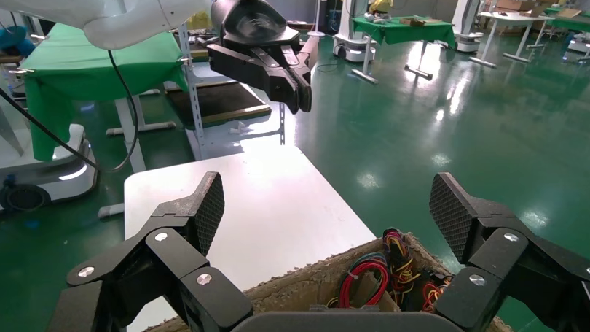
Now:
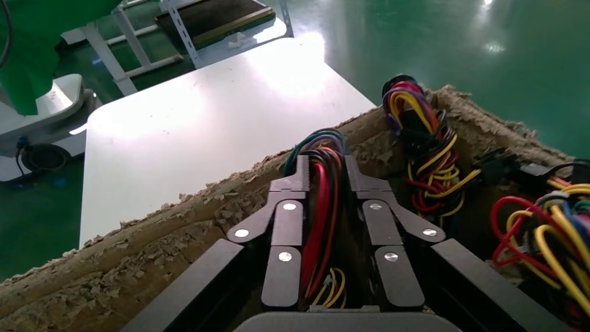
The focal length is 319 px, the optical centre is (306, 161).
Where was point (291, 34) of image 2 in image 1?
[283, 131]
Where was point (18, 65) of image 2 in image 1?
[52, 119]
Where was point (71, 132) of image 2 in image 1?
[60, 177]
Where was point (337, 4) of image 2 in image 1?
[315, 106]
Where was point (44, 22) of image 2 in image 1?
[90, 92]
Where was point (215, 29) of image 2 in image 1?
[219, 114]
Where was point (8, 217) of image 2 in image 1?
out of view
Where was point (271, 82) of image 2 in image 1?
[278, 180]
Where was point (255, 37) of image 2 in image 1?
[251, 127]
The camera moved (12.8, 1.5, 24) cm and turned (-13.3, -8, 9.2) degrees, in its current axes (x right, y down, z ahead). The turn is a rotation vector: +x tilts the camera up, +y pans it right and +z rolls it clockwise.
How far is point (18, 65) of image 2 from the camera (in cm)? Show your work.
In image 1: (52, 119)
Lens distortion: small
Without the rotation = (52, 119) rotated by (13.3, 8, -9.2) degrees = (100, 85)
Shift in x = 100 - 18 = 82 px
Pixels from centre = 100 - 306 = -206 px
Depth = (focal length · move right - pixels from centre · move ahead) / shift = (319 · 12.8 - (-206) · 24) / 82 = (4083.2 - (-4944)) / 82 = 9027.2 / 82 = 110.1 cm
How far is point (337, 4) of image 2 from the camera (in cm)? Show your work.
In image 1: (315, 106)
Lens distortion: small
Without the rotation = (315, 106) rotated by (13.3, 8, -9.2) degrees = (346, 19)
Shift in y = 19 - 4 = 15 px
Pixels from centre = 19 - 161 = -142 px
Depth = (focal length · move down - pixels from centre · move ahead) / shift = (319 · 1.5 - (-142) · 24) / 15 = (478.5 - (-3408)) / 15 = 3886.5 / 15 = 259.1 cm
